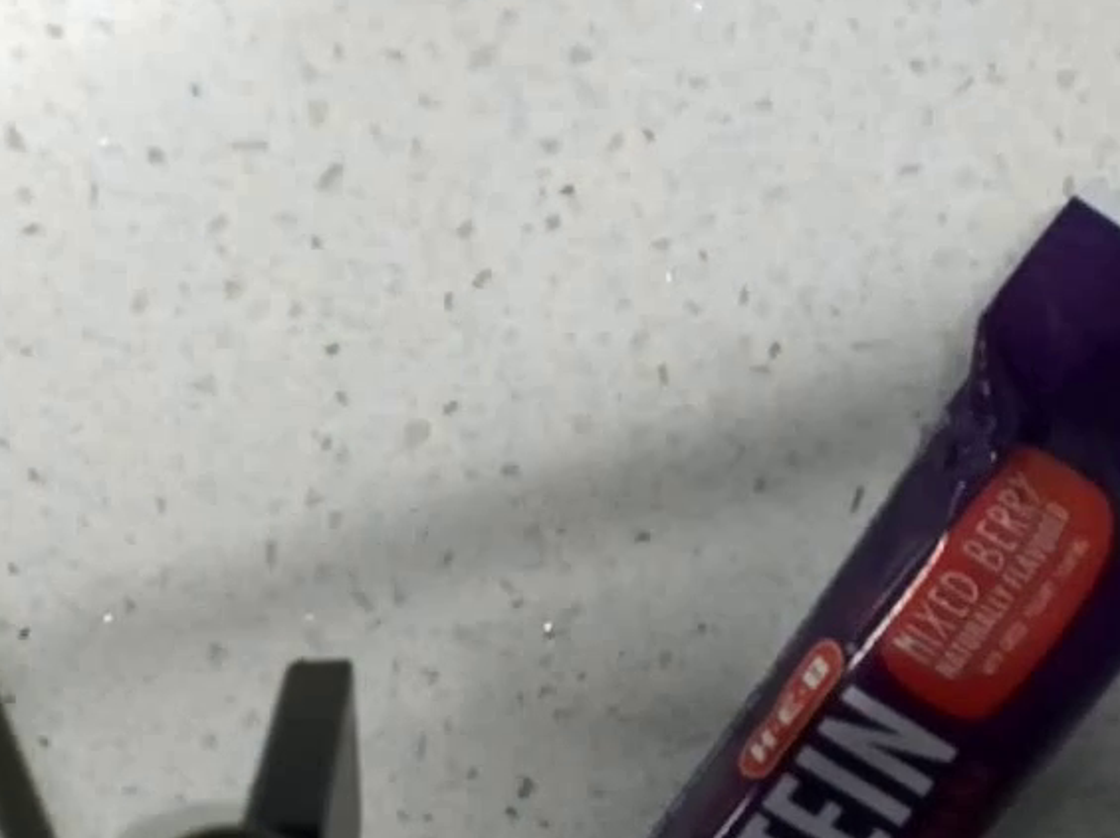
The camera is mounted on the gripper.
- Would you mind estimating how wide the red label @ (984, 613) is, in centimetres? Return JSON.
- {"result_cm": 1.9}
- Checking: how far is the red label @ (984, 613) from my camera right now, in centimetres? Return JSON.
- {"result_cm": 18.7}
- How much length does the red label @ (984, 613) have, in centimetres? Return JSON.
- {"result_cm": 3.5}
